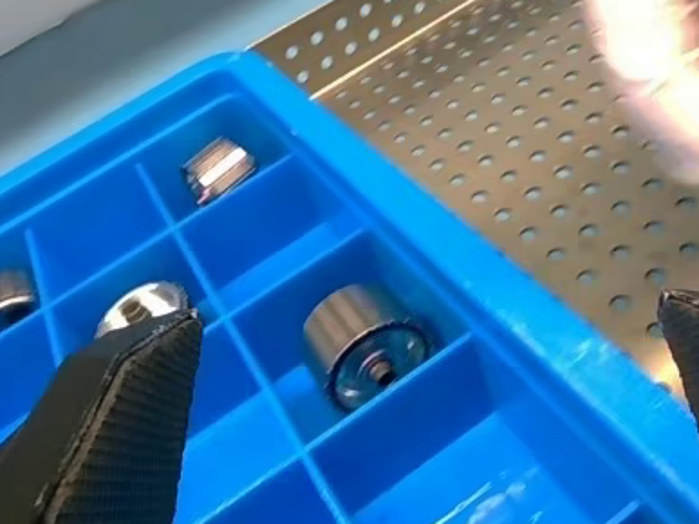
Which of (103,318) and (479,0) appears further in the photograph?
(479,0)

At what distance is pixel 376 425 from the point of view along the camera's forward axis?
182 mm

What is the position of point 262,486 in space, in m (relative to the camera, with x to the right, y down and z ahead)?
(-0.021, 0.055, 0.175)

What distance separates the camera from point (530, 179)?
0.927 ft

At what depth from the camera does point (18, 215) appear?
27.1 cm

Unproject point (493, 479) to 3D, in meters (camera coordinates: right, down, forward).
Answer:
(0.038, 0.057, 0.189)

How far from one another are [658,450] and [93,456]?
105 millimetres

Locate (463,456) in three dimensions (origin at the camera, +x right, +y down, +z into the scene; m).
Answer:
(0.031, 0.053, 0.196)

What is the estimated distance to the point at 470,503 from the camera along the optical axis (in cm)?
18.7

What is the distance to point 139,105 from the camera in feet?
0.911

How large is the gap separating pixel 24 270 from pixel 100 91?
0.601ft

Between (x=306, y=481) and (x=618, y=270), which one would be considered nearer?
(x=306, y=481)

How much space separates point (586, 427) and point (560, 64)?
226 mm

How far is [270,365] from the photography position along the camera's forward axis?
227mm

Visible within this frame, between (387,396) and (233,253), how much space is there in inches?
4.12

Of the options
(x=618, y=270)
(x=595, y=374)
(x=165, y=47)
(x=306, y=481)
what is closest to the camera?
(x=595, y=374)

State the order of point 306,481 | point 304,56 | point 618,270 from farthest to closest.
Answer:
point 304,56 → point 618,270 → point 306,481

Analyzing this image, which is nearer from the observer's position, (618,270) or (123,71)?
(618,270)

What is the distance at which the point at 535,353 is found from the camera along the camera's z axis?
15.5 centimetres

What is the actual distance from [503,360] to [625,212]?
115 millimetres

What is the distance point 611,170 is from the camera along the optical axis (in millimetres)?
273

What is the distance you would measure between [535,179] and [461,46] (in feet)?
0.384

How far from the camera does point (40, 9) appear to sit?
489mm
